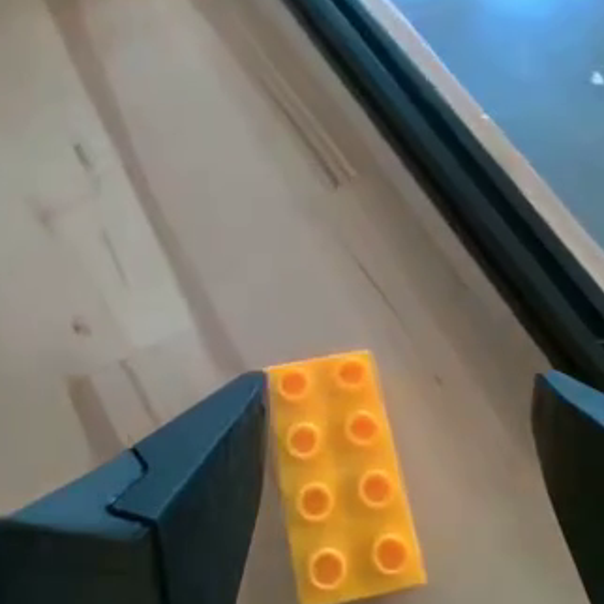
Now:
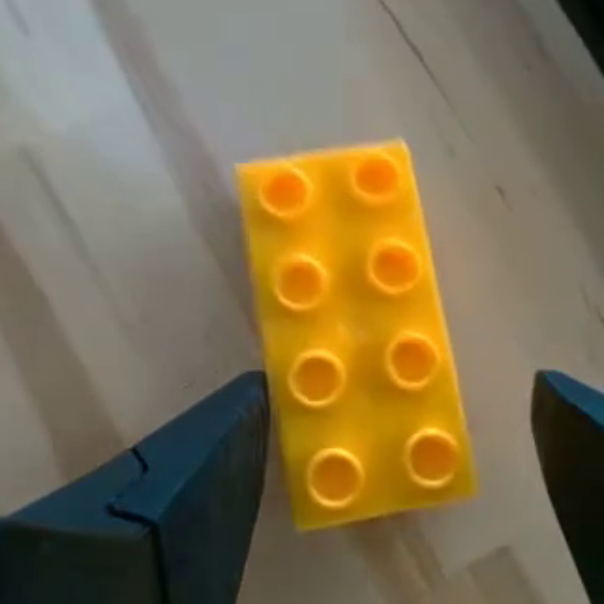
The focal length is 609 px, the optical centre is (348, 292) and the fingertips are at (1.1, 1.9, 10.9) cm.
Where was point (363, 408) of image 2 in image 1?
[345, 521]
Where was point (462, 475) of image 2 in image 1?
[412, 566]
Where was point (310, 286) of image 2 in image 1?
[310, 441]
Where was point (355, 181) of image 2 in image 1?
[338, 375]
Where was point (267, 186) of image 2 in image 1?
[282, 380]
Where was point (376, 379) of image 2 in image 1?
[353, 501]
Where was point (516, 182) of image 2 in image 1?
[449, 375]
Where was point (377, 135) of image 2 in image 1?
[353, 348]
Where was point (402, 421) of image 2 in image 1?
[371, 529]
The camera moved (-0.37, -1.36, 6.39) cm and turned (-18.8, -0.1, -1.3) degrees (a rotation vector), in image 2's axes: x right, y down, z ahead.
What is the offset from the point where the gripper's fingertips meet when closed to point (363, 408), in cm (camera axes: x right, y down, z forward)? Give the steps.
Match in image 1: (345, 521)
Lens distortion: small
Corrected for the turn = (345, 521) rotated by (18.8, 0.1, 1.3) degrees = (344, 311)
Disparity in y = 311 - 408 = -97 px
Pixels from centre = 311 - 292 = 19 px
Depth = (focal length · move down - pixels from centre · move ahead) / disparity = (609 · (-1.36) - 19 · 6.39) / (-97) = (-828.24 - 121.41) / (-97) = -949.65 / (-97) = 9.8 cm
Right of the camera = (x - centre x) · depth / focal length = (363 - 348) · 9.8 / 609 = 0.2 cm
Down from the camera = (y - centre y) · depth / focal length = (408 - 292) · 9.8 / 609 = 1.9 cm
From the fingertips = (right, down, depth) - fingertips = (0.2, 1.9, 9.8) - (1.1, 1.9, 10.9) = (-0.9, 0.0, -1.1) cm
Between the fingers? yes
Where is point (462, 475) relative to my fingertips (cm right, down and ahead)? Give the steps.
Match in image 1: (412, 566)
Lens distortion: small
Corrected for the turn = (412, 566) rotated by (18.8, 0.1, 1.3) degrees = (404, 351)
Disparity in y = 351 - 475 = -124 px
Pixels from centre = 351 - 292 = 59 px
Depth = (focal length · move down - pixels from centre · move ahead) / disparity = (609 · (-1.36) - 59 · 6.39) / (-124) = (-828.24 - 377.01) / (-124) = -1205.25 / (-124) = 9.7 cm
Right of the camera = (x - centre x) · depth / focal length = (462 - 348) · 9.7 / 609 = 1.8 cm
Down from the camera = (y - centre y) · depth / focal length = (475 - 292) · 9.7 / 609 = 2.9 cm
From the fingertips = (right, down, depth) - fingertips = (1.8, 2.9, 9.7) - (1.1, 1.9, 10.9) = (0.7, 1.0, -1.2) cm
Between the fingers? yes
